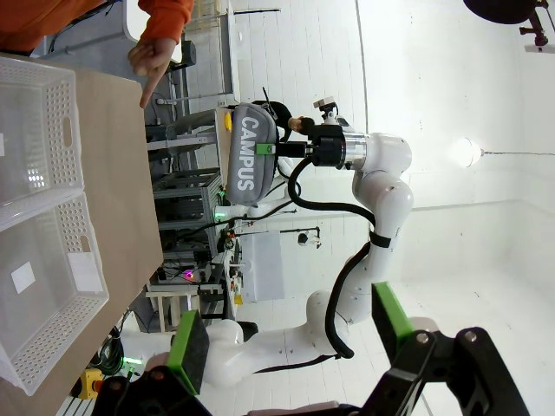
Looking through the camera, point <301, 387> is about 2.54 meters away.
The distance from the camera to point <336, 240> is 3.95 meters.
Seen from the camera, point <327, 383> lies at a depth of 2.54 meters.
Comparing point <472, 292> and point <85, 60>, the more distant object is point <472, 292>.
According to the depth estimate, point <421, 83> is 3.44 meters from the camera.
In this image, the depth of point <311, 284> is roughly 4.11 meters.
